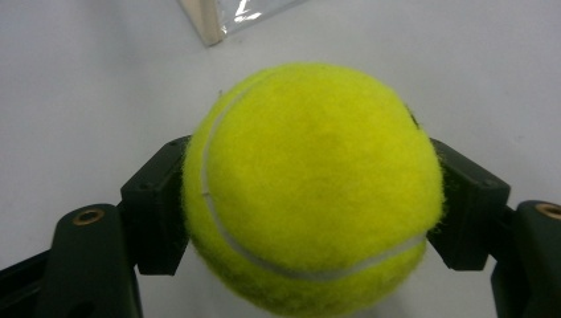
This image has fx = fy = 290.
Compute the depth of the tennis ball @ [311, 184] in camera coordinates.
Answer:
approximately 6.5 cm
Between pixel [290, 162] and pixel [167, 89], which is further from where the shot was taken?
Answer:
pixel [167, 89]
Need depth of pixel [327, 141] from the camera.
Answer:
approximately 6.6 cm
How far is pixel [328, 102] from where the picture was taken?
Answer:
approximately 6.9 cm
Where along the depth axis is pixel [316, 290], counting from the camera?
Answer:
approximately 6.3 cm
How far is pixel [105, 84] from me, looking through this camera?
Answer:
approximately 16.1 cm
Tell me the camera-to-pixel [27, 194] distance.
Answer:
approximately 14.2 cm
